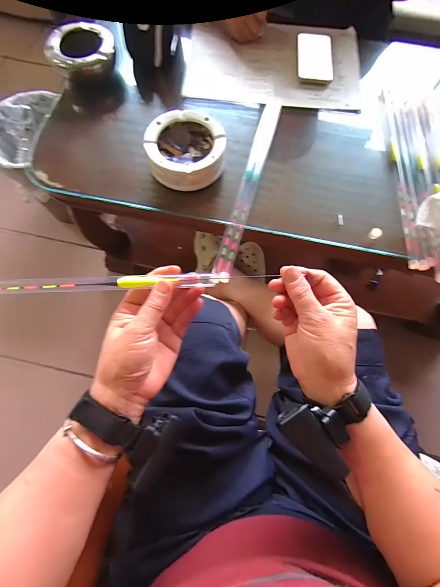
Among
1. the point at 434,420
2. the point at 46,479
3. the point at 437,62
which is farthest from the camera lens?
the point at 434,420

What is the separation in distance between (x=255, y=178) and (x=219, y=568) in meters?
0.551

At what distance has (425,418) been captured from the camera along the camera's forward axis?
2.990 feet

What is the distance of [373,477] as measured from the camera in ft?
0.893

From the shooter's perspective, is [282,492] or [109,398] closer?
[109,398]

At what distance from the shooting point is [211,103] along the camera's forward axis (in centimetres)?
61.7

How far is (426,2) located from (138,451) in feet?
4.468

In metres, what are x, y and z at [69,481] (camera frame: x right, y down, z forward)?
(-0.127, 0.158, 0.243)

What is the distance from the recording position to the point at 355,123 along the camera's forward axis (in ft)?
2.012

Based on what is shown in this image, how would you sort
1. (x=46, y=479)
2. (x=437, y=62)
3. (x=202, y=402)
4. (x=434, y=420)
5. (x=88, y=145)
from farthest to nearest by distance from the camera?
(x=434, y=420)
(x=437, y=62)
(x=88, y=145)
(x=202, y=402)
(x=46, y=479)

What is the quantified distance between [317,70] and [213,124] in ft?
1.007

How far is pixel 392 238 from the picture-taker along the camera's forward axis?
51.3cm

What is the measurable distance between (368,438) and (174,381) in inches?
8.50

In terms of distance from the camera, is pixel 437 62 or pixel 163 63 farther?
pixel 437 62

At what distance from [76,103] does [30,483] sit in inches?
29.20

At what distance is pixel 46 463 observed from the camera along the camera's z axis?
0.811ft

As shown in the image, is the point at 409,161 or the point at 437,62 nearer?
the point at 409,161

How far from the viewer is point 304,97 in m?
0.615

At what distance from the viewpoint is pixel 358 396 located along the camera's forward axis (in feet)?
0.909

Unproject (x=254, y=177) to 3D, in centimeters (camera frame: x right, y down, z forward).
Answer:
(6.3, -21.6, 53.3)

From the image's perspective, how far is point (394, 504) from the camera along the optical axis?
267mm

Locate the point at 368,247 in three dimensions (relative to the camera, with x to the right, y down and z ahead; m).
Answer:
(0.264, -0.081, 0.512)

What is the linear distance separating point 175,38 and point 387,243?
67.1cm
